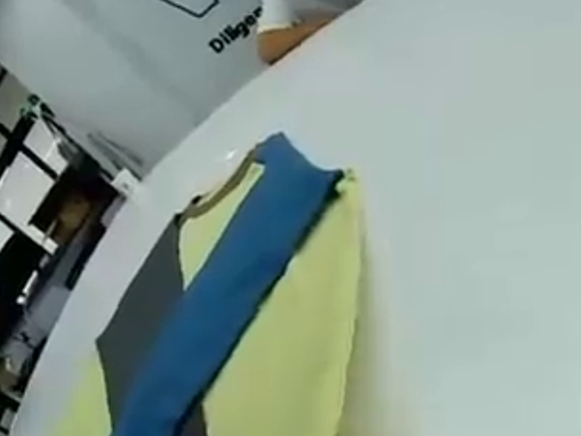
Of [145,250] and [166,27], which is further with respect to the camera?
[166,27]

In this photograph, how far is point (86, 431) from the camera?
0.314 meters

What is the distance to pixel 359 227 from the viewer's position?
243mm

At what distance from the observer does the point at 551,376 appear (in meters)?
0.108

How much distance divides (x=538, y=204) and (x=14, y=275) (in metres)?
3.347

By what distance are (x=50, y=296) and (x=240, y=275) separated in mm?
2374

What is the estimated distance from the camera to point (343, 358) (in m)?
0.168

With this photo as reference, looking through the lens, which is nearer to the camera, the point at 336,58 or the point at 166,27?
the point at 336,58

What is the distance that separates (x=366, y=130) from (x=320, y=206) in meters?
0.106

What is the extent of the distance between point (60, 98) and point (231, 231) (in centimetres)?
279.5

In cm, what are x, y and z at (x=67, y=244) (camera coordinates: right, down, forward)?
(-146.2, 12.2, 236.2)

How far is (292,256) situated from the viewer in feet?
0.874

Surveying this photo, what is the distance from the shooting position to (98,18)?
2.346 m

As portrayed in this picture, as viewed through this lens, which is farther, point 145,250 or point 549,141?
point 145,250

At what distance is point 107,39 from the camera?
2390mm

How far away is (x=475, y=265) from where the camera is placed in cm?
16.7

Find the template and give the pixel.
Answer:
(290,372)

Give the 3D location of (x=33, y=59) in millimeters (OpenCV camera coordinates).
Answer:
(-1813, -1236, 2322)
